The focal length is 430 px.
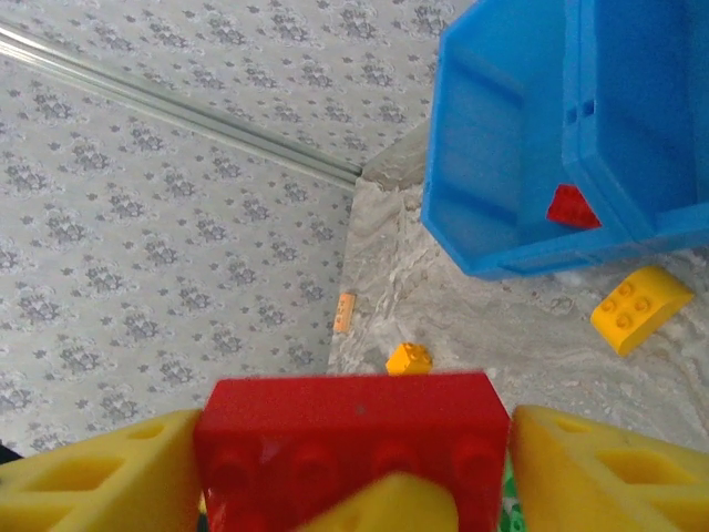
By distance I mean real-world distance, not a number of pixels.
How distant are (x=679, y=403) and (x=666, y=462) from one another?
0.873ft

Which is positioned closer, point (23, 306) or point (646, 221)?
point (646, 221)

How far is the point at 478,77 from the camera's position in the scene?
1.427 feet

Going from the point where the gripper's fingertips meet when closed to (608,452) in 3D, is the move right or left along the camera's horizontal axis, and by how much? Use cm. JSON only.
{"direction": "right", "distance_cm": 4.0}

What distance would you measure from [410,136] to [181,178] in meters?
0.379

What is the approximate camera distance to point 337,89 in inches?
24.89

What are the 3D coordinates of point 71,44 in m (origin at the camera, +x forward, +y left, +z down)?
(0.623, 0.414, -0.322)

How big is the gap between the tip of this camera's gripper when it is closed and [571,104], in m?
0.258

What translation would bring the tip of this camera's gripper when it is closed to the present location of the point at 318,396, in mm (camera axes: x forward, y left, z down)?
(1, 9, -7)

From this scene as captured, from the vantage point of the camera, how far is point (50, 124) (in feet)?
2.056

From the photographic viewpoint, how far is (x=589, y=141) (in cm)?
24.8

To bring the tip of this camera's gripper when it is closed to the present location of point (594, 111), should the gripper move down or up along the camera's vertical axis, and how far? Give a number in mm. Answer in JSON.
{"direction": "up", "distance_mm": 126}

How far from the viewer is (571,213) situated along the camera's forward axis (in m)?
0.350

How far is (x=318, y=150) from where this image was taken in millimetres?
806

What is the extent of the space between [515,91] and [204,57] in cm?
42.8

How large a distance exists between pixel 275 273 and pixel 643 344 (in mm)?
576

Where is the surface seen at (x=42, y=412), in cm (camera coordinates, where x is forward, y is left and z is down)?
(56.7, 41.5, 19.4)

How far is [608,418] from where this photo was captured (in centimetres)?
31.0

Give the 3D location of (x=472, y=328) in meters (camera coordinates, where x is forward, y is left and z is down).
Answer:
(0.451, -0.122, 0.065)

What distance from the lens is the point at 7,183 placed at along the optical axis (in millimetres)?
590

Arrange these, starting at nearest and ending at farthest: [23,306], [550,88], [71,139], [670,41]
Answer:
1. [670,41]
2. [550,88]
3. [23,306]
4. [71,139]

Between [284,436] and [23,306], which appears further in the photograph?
[23,306]

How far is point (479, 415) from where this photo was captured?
8.5cm

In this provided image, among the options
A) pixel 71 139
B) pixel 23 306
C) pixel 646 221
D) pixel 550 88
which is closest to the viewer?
pixel 646 221

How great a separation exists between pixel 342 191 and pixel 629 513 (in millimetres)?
827

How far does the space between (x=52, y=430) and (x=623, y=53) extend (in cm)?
73.7

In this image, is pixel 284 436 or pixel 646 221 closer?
pixel 284 436
